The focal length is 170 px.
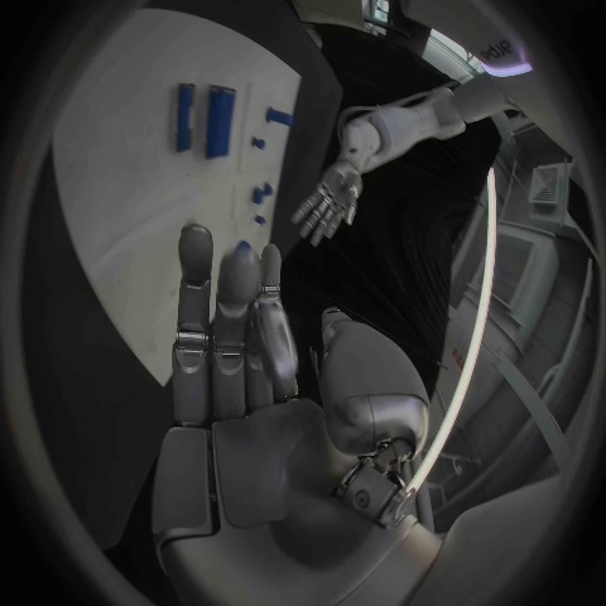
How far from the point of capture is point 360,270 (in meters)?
0.988

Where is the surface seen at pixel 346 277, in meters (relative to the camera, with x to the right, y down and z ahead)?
(0.284, -0.117, 0.989)

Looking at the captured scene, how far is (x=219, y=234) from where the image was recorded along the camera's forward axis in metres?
0.252

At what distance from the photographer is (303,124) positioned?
346 mm

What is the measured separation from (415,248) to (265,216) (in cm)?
103.8

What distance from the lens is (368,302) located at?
98.6 centimetres

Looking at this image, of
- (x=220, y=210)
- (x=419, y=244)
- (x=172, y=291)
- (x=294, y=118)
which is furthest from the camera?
(x=419, y=244)

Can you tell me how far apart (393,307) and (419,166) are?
0.906 m

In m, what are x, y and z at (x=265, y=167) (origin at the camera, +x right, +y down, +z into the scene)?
(-0.065, -0.210, 0.291)

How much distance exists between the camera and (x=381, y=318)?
0.979 metres

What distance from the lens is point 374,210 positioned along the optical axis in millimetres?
968

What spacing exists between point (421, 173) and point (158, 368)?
62.59 inches

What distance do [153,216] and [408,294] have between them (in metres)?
1.203

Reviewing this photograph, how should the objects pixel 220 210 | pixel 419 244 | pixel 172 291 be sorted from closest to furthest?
1. pixel 172 291
2. pixel 220 210
3. pixel 419 244

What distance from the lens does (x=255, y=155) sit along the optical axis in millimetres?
245

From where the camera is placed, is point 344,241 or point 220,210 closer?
point 220,210

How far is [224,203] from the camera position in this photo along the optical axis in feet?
0.772

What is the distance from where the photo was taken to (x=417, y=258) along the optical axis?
3.155 ft

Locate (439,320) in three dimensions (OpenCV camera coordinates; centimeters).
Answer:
(99.6, 10.5, 95.7)

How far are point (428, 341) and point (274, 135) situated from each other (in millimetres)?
1253

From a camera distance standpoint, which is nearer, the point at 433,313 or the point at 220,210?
the point at 220,210

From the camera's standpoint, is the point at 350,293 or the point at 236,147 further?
the point at 350,293

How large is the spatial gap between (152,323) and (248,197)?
232mm
